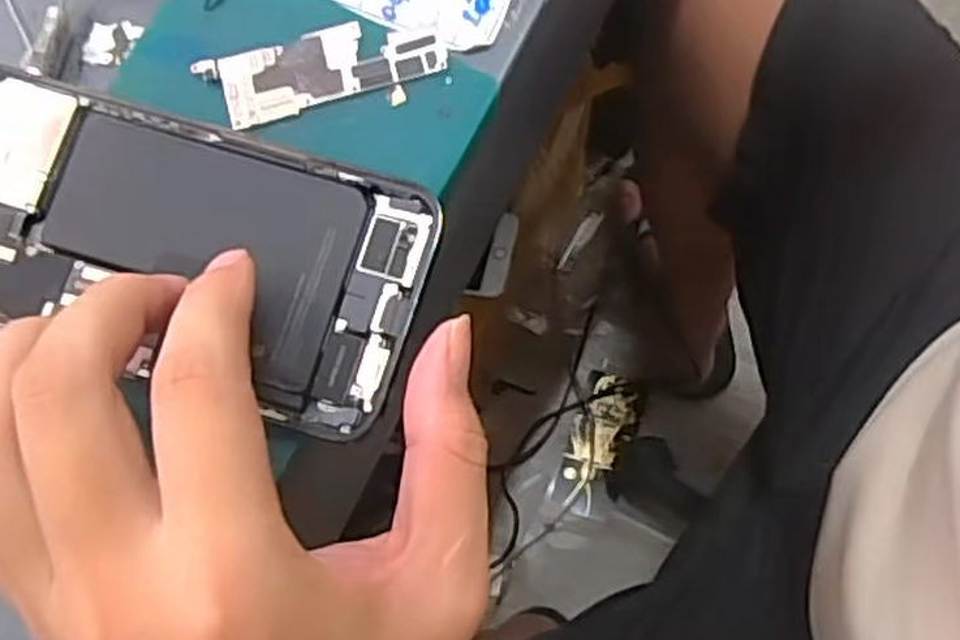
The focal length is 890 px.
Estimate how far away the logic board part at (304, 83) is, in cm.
26.7
